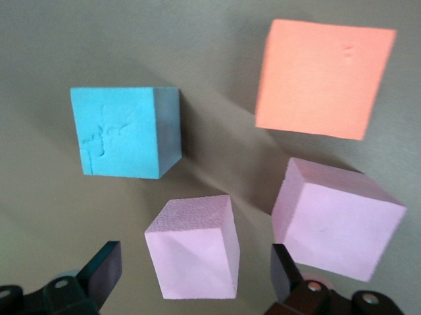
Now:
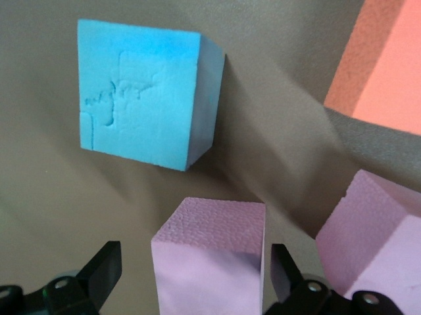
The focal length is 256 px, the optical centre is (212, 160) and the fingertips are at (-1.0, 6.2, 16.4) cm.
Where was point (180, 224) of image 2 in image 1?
[165, 218]
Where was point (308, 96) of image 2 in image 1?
[244, 111]
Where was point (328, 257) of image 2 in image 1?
[276, 225]
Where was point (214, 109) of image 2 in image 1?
[177, 131]
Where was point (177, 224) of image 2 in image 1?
[162, 219]
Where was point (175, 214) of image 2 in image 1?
[161, 213]
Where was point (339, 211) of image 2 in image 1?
[282, 190]
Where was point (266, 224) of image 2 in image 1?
[233, 209]
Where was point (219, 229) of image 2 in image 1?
[193, 217]
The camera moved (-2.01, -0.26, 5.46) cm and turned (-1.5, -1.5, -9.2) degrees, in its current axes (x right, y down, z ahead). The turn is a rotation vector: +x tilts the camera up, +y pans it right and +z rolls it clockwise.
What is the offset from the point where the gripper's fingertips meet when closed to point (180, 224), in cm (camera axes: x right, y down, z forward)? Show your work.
In image 1: (165, 218)
Lens distortion: small
With the camera's turn undone = (165, 218) rotated by (1.5, 1.5, 9.2) degrees = (164, 203)
Shift in y = 203 - 224 = -21 px
Pixels from centre = 203 - 160 = 43 px
Depth = (focal length · move down - pixels from centre · move ahead) / shift = (256 · (-0.26) - 43 · 5.46) / (-21) = (-66.56 - 234.78) / (-21) = -301.34 / (-21) = 14.3 cm
Right of the camera = (x - centre x) · depth / focal length = (180 - 212) · 14.3 / 256 = -1.8 cm
Down from the camera = (y - centre y) · depth / focal length = (224 - 160) · 14.3 / 256 = 3.6 cm
From the fingertips = (right, down, depth) - fingertips = (-1.8, 3.6, 14.3) - (-1.0, 6.2, 16.4) = (-0.8, -2.6, -2.1) cm
Between the fingers? no
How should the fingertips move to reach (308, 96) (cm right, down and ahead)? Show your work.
In image 1: (244, 111)
Lens distortion: small
With the camera's turn undone = (244, 111) rotated by (1.5, 1.5, 9.2) degrees = (259, 110)
Shift in x = 259 - 308 = -49 px
Pixels from centre = 259 - 212 = 47 px
Depth = (focal length · move right - pixels from centre · move ahead) / shift = (256 · (-2.01) - 47 · 5.46) / (-49) = (-514.56 - 256.62) / (-49) = -771.18 / (-49) = 15.7 cm
Right of the camera = (x - centre x) · depth / focal length = (308 - 212) · 15.7 / 256 = 5.9 cm
Down from the camera = (y - centre y) · depth / focal length = (96 - 160) · 15.7 / 256 = -3.9 cm
From the fingertips = (right, down, depth) - fingertips = (5.9, -3.9, 15.7) - (-1.0, 6.2, 16.4) = (6.9, -10.1, -0.7) cm
Between the fingers? no
